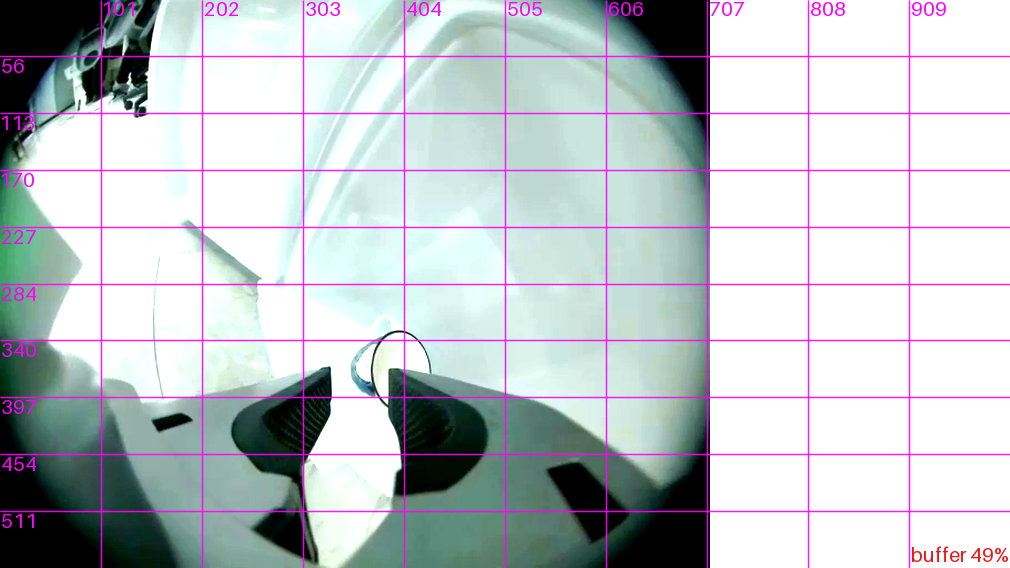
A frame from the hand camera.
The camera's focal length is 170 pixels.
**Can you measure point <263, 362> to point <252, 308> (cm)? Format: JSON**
{"value_cm": 8.9}

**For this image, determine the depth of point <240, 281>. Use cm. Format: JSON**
{"value_cm": 26.1}

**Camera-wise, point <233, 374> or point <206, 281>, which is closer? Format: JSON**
{"value": "point <233, 374>"}

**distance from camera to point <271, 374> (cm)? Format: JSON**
{"value_cm": 22.4}

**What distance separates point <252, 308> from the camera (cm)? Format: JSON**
{"value_cm": 25.3}

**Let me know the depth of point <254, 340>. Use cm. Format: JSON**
{"value_cm": 23.5}

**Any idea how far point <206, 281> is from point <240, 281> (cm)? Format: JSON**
{"value_cm": 6.0}

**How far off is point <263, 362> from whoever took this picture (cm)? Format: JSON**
{"value_cm": 22.7}

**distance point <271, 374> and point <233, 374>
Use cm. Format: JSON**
{"value_cm": 5.8}

